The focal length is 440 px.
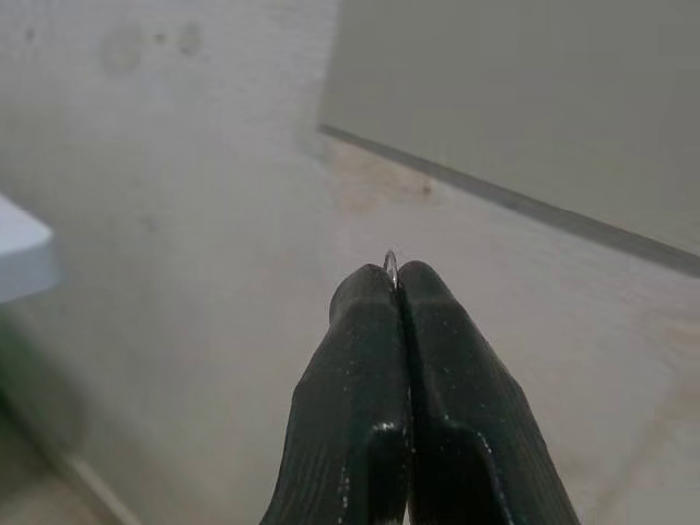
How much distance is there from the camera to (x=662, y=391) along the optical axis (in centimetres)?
24.4

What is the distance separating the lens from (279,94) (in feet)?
1.10

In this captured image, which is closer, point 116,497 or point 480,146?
point 480,146

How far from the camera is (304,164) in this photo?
1.118 feet

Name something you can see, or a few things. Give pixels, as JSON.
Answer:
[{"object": "thin silver metal key ring", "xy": [391, 265]}]

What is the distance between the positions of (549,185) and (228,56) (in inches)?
10.45

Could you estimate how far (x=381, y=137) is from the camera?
0.30 meters

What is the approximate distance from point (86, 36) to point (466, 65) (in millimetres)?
407

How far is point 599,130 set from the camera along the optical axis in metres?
0.22

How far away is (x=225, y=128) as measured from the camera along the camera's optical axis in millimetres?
379

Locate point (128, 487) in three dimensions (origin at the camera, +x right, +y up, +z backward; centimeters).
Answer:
(-39.0, -41.1, -79.6)

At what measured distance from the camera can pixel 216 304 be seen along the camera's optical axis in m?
0.46

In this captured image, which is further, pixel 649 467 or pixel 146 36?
pixel 146 36

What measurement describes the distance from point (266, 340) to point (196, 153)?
0.617ft

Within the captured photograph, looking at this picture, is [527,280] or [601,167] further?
[527,280]

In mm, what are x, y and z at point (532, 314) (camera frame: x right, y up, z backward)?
(115, -34, -273)

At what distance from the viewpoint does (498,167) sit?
10.13 inches

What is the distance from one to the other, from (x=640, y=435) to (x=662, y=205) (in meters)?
0.14
